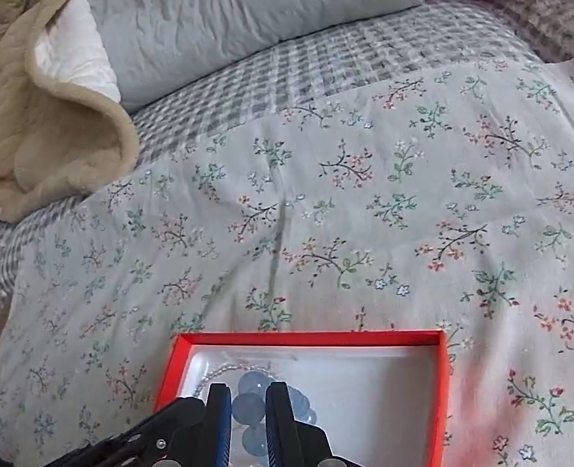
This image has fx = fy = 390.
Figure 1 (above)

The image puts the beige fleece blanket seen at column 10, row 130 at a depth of 76 centimetres.
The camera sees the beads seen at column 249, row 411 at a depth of 13 centimetres.
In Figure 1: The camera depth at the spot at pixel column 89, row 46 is 60 centimetres.
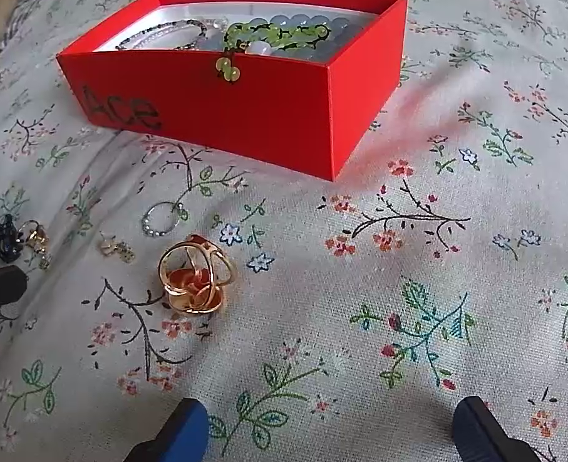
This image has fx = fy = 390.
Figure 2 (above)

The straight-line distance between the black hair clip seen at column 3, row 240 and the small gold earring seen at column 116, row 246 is 8 centimetres.
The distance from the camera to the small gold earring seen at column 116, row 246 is 16 centimetres.
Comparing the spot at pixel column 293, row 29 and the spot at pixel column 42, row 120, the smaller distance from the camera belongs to the spot at pixel column 293, row 29.
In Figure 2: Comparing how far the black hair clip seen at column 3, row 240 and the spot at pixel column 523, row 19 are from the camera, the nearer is the black hair clip seen at column 3, row 240.
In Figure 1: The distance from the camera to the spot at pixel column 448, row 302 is 24 centimetres.
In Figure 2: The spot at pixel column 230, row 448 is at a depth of 10 centimetres.
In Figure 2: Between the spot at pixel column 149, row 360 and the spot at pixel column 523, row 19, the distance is 41 centimetres.
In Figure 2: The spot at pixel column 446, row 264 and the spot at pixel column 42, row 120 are 29 centimetres apart.
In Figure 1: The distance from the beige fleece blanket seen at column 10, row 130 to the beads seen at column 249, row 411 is 97 centimetres.
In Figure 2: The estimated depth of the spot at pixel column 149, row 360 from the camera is 12 centimetres.
